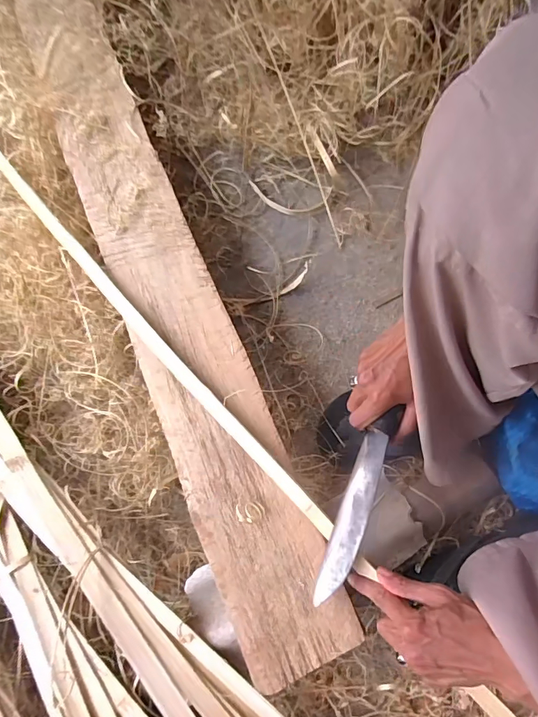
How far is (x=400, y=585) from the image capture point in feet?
1.212

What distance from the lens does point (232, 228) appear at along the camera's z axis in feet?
2.395

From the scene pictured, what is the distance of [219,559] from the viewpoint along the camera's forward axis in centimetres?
44.5

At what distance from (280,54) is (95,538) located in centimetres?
73.5

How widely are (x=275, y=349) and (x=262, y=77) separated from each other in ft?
1.437

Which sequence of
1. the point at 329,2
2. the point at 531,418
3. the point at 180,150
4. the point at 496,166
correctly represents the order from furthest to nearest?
the point at 180,150 > the point at 329,2 > the point at 531,418 > the point at 496,166

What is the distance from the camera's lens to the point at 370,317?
2.131ft

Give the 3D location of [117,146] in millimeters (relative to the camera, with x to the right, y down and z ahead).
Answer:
(-196, -287, 700)

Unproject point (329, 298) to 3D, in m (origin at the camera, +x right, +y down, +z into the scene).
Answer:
(0.106, -0.086, 0.672)

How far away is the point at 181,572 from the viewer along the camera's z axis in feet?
1.802

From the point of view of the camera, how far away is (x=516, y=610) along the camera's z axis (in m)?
0.282

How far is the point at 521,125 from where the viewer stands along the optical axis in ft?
0.533

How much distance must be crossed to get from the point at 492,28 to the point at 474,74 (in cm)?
67.7

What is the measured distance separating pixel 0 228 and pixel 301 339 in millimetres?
449

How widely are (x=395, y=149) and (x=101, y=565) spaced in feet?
2.473

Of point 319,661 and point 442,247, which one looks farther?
point 319,661

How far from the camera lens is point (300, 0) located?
2.250 ft

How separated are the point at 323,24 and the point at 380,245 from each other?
32.4 centimetres

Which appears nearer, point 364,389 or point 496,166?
point 496,166

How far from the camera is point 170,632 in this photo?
1.535 ft

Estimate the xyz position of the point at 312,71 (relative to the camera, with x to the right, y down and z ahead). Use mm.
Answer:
(85, -432, 725)

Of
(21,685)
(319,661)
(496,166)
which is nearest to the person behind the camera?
(496,166)
